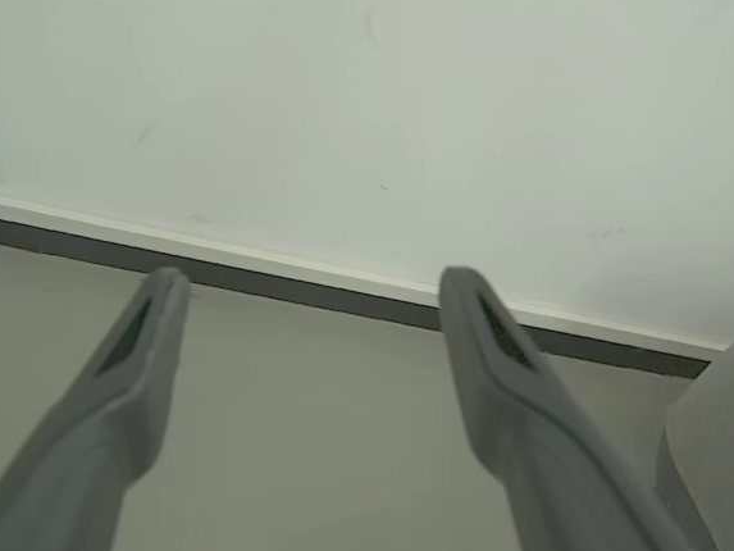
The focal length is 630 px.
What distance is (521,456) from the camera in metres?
0.078

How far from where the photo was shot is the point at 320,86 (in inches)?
25.63

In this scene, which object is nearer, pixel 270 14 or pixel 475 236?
pixel 270 14

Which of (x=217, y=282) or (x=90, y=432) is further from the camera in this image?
(x=217, y=282)

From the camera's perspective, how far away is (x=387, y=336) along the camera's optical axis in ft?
2.773

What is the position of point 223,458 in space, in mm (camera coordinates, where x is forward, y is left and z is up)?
(628, 144, -183)

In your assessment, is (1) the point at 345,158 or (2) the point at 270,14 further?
(1) the point at 345,158

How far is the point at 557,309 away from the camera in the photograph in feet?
2.895

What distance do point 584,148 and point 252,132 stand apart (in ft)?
1.222

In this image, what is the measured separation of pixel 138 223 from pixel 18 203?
0.144 m

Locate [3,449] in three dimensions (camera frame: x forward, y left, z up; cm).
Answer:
(55.5, 33.7, -16.2)

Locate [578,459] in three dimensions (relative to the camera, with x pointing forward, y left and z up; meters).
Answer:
(0.074, -0.023, -0.021)

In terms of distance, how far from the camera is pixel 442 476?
0.702 meters

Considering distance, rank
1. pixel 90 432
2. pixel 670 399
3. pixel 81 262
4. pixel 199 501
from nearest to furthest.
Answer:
pixel 90 432 → pixel 199 501 → pixel 81 262 → pixel 670 399

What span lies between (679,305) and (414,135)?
0.459 meters

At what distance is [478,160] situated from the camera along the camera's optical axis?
28.50 inches

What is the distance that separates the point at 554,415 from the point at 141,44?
2.087 ft

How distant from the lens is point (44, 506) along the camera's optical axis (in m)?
0.065

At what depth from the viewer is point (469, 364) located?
0.301ft

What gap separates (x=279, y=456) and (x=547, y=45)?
50.3 cm

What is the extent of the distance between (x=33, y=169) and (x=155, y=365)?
0.705m

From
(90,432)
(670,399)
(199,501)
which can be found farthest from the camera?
(670,399)

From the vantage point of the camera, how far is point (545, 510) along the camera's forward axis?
0.072 m
